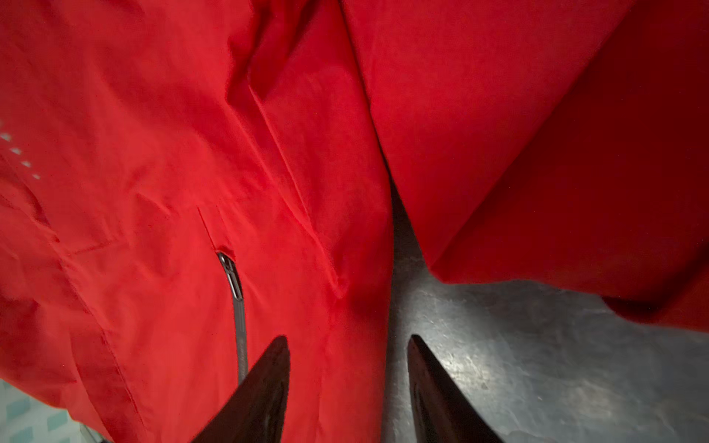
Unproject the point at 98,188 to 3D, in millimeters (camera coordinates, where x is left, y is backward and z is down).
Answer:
(193, -191, -19)

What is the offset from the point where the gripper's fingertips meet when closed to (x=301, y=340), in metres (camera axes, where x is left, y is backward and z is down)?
(0.030, -0.057, 0.022)

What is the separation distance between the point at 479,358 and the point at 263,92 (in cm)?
13.7

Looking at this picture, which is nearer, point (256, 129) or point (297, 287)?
point (256, 129)

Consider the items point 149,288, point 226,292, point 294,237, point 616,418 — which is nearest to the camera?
point 616,418

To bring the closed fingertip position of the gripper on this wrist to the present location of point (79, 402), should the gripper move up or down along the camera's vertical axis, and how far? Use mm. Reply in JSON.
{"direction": "down", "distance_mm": 137}

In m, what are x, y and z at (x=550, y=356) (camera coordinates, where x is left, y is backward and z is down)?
(-0.077, -0.094, 0.050)

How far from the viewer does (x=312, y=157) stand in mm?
102

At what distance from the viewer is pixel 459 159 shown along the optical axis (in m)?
0.096

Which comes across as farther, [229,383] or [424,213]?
[229,383]

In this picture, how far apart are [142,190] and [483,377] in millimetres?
237

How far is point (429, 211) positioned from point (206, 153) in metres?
0.138

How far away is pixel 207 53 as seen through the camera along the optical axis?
13.4cm

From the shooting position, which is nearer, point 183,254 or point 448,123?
point 448,123

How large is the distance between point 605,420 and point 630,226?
65 millimetres

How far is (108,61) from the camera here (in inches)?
6.34

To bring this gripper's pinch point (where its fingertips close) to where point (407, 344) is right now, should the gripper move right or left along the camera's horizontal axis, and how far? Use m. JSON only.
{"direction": "right", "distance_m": 0.029}

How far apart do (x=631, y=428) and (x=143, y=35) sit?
11.22 inches

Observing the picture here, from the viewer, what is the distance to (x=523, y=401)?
0.100 metres

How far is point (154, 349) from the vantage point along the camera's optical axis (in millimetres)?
232

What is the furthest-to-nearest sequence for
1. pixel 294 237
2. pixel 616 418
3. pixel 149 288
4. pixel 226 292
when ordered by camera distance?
pixel 149 288 → pixel 226 292 → pixel 294 237 → pixel 616 418

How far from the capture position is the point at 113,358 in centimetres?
24.8

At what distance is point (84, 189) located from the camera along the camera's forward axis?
0.194 m

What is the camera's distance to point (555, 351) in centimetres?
9.3

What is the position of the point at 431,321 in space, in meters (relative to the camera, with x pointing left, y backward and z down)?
(-0.040, -0.119, 0.048)

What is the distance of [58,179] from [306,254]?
21.4 cm

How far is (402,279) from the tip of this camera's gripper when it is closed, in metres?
0.045
